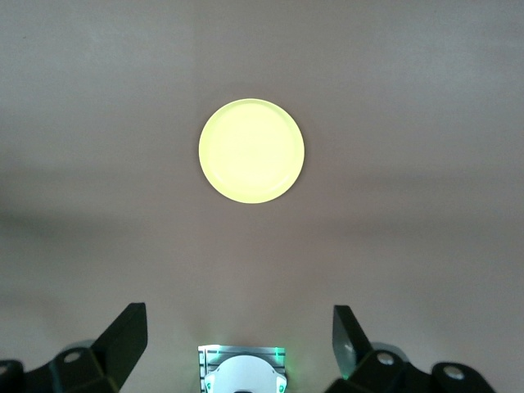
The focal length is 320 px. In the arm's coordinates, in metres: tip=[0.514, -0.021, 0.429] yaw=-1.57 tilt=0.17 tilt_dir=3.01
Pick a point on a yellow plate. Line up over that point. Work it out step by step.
Yellow plate: pixel (251, 142)
Going straight down, the gripper lands at: (260, 164)
Offset right in the image ≈ -0.015 m
Offset up in the image ≈ 0.039 m
Image right, in the arm's axes = (cos(yaw), sin(yaw)) = (cos(-1.57), sin(-1.57)) = (0.001, -1.000)
Image up, in the arm's axes = (-sin(yaw), cos(yaw)) = (1.000, 0.001)
Move = offset right × image right + offset up × image up = -0.015 × (0.001, -1.000) + 0.039 × (1.000, 0.001) = (0.039, 0.015) m
Goal = tip + move = (0.514, -0.021) + (0.039, 0.015) = (0.553, -0.006) m
Length of the move = √(0.039² + 0.015²) = 0.042 m
Already lined up (within 0.02 m)? 0.042 ≥ 0.02, so no
